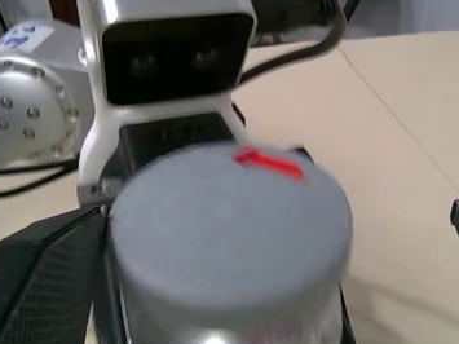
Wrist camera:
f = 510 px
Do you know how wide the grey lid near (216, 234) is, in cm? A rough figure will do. 4 centimetres
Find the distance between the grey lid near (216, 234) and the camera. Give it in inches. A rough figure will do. 4 inches
